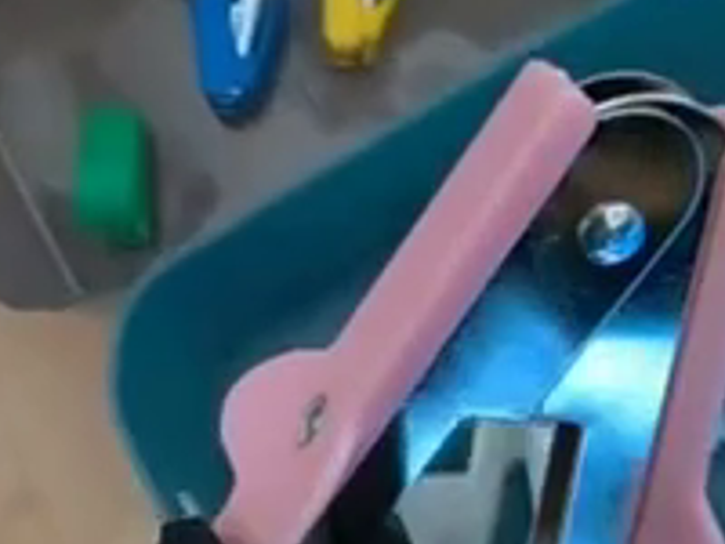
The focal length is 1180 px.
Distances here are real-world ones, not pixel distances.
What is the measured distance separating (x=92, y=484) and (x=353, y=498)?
0.26 meters

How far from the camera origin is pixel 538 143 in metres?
0.10

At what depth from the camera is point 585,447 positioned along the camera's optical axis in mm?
110

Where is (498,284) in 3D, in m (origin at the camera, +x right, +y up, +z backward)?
(0.011, -0.001, -0.107)

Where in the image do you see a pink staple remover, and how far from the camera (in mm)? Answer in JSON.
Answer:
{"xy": [476, 328], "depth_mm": 107}

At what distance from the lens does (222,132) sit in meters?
0.37

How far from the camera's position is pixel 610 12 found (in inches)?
11.30

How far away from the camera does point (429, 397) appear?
107 millimetres

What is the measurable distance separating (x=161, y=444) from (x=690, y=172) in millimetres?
197

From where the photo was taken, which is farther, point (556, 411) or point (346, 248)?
point (346, 248)

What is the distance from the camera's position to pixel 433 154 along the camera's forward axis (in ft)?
0.99

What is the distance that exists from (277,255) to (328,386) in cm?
20.2

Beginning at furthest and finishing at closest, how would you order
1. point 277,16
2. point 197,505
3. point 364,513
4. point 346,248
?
point 277,16 > point 346,248 > point 197,505 > point 364,513

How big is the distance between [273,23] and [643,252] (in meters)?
0.26

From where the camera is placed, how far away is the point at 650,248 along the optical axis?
0.352 ft

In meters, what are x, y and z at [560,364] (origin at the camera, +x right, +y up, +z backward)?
(0.017, -0.008, -0.108)

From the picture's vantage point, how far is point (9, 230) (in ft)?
1.15
